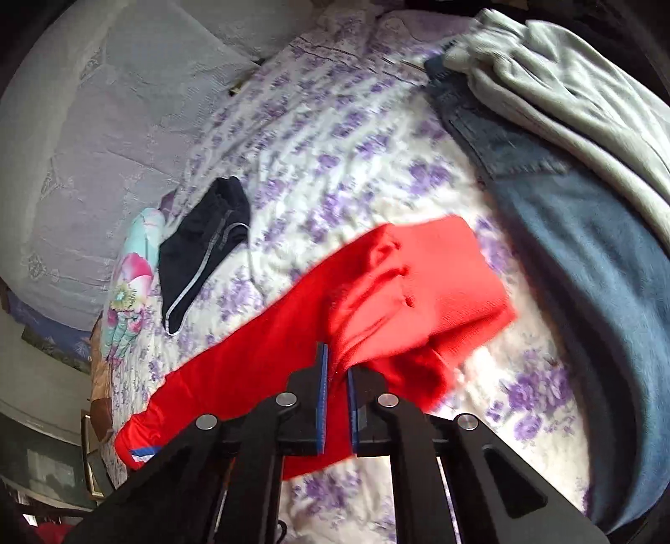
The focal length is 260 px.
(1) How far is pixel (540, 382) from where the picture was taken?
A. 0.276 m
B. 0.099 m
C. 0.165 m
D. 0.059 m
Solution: B. 0.099 m
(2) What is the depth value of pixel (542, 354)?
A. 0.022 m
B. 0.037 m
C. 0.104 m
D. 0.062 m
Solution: C. 0.104 m
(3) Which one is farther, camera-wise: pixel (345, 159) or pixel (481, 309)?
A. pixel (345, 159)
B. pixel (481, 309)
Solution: A. pixel (345, 159)
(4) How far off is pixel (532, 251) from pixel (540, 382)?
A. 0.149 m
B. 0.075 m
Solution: B. 0.075 m
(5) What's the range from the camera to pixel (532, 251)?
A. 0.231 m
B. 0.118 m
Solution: B. 0.118 m
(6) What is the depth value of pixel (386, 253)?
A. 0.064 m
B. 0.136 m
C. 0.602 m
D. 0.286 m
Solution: B. 0.136 m
